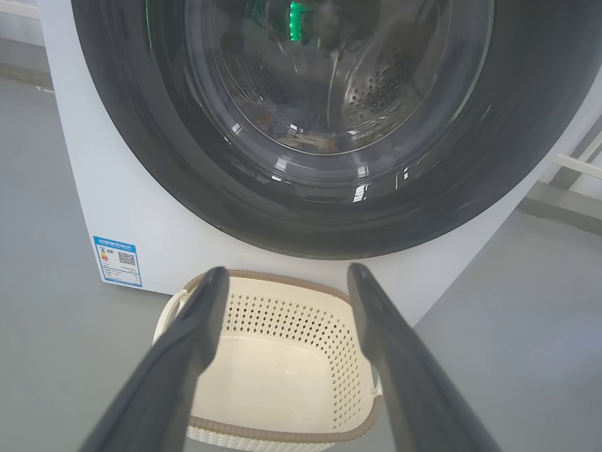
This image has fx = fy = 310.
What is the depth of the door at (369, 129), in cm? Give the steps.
Physical size ≈ 45.7 cm
Edges: (118, 129), (563, 129)
Size in pixels = 563 − 118 = 445 px
Depth = focal length × physical size ÷ size in pixels = 310 × 45.7 ÷ 445 = 31.8 cm
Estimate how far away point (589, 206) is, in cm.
133.6
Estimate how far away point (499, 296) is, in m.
0.825
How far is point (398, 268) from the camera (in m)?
0.484
